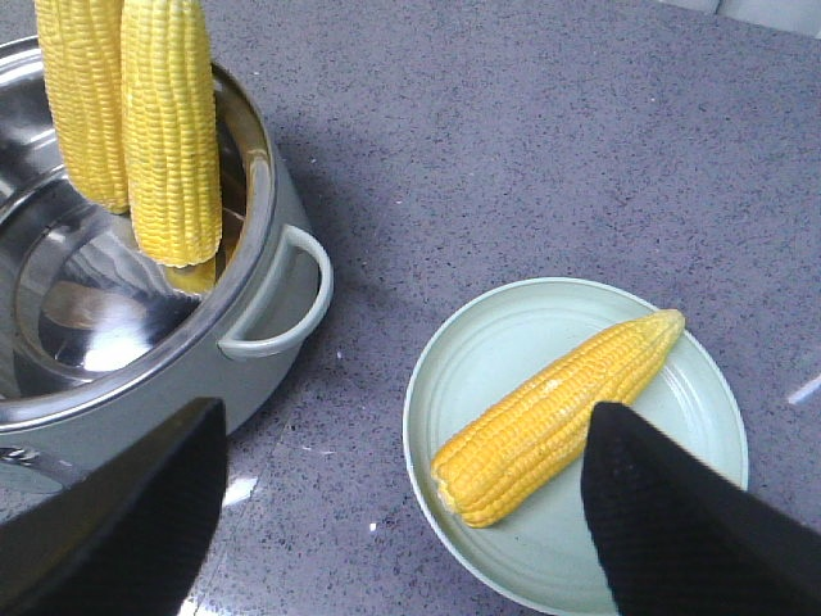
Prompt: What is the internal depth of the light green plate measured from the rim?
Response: approx. 0.02 meters

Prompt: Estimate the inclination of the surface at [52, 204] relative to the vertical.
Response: approx. 43°

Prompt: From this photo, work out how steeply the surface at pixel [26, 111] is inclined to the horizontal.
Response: approx. 73°

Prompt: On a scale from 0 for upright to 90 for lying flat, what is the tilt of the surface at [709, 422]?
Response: approx. 62°

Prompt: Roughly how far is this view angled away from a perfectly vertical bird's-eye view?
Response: approx. 25°

